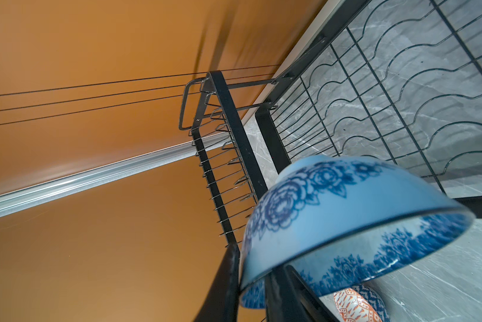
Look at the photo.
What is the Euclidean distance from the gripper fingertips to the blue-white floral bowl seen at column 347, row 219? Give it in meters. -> 0.052
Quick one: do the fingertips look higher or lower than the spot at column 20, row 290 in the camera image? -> higher
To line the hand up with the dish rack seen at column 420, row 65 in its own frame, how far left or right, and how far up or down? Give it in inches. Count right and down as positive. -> 9.3, -1.9
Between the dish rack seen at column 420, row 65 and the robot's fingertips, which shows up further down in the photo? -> the robot's fingertips
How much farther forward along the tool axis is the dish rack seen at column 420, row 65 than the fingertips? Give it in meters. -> 0.223
